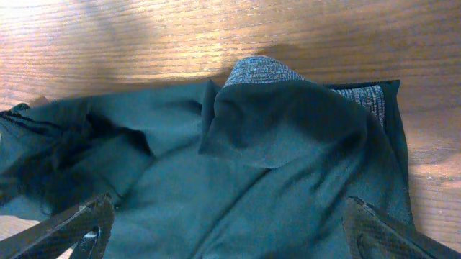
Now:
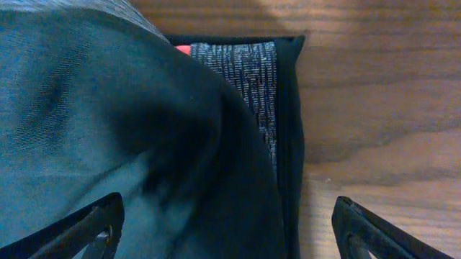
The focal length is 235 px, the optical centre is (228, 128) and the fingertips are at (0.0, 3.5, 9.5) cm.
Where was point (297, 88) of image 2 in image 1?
[399, 113]
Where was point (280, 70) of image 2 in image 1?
[386, 102]
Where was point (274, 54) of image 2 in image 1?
[382, 92]
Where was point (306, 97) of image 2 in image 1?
[405, 119]
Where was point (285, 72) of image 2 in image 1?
[390, 103]
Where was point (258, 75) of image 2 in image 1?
[371, 106]
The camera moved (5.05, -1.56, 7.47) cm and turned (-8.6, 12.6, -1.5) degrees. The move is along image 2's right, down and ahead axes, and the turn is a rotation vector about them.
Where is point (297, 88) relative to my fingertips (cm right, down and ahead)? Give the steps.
Same point in image 1: (399, 113)
Lens distortion: small, but there's too little parallax to triangulate reliably
Depth by eye ≈ 10.6 cm
Right of the camera = (x - centre x) · depth / focal length = (297 - 228) · 10.6 / 235 = 3.1 cm
Down from the camera = (y - centre y) · depth / focal length = (88 - 128) · 10.6 / 235 = -1.8 cm
From the fingertips = (right, down, depth) - fingertips = (3.1, -1.8, 10.6) - (0.0, 3.5, 9.5) = (3.1, -5.3, 1.1) cm
Between the fingers? no
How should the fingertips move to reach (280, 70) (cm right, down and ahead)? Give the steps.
Same point in image 1: (386, 102)
Lens distortion: too large to triangulate
Depth by eye ≈ 10.2 cm
Right of the camera = (x - centre x) · depth / focal length = (280 - 228) · 10.2 / 235 = 2.3 cm
Down from the camera = (y - centre y) · depth / focal length = (70 - 128) · 10.2 / 235 = -2.5 cm
From the fingertips = (right, down, depth) - fingertips = (2.3, -2.5, 10.2) - (0.0, 3.5, 9.5) = (2.3, -6.0, 0.7) cm
Between the fingers? no
